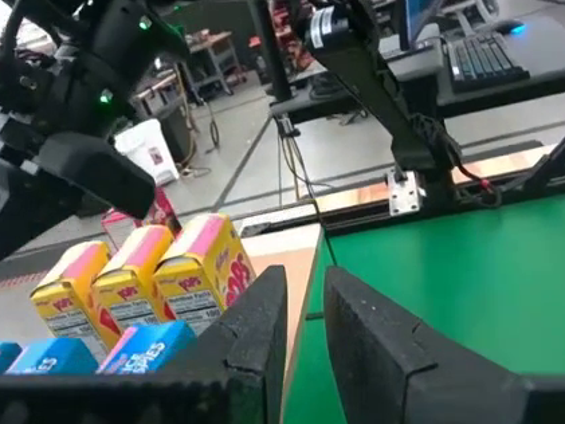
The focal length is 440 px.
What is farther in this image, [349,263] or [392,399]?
[349,263]

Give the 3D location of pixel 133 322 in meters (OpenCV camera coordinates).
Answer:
(-0.116, 0.086, 0.332)

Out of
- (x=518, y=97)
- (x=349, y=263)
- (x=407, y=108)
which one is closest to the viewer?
(x=407, y=108)

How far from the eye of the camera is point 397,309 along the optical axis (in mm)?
80

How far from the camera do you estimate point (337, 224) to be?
0.802 meters

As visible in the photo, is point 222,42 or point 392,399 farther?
point 222,42

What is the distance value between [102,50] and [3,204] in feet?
0.389

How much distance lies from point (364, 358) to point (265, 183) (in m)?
3.393

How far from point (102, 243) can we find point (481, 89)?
0.940 m

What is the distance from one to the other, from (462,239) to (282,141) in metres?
0.781

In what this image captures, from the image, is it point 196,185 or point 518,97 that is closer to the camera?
point 518,97

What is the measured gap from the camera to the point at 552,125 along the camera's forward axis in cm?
278.2

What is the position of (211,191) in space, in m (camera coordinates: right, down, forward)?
(-0.609, -0.177, 3.676)

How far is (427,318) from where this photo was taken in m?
0.551

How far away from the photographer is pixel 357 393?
80 millimetres

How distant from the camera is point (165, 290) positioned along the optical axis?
306 mm

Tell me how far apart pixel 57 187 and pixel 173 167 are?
3975 millimetres

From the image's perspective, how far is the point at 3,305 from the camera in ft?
10.021

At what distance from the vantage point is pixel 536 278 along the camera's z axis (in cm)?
55.0

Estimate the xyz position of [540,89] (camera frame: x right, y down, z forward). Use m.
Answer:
(0.578, -0.276, 0.990)

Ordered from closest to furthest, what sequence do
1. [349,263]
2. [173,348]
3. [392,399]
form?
[392,399], [173,348], [349,263]

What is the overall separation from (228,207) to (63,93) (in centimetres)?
302.0

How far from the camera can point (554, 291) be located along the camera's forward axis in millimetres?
522
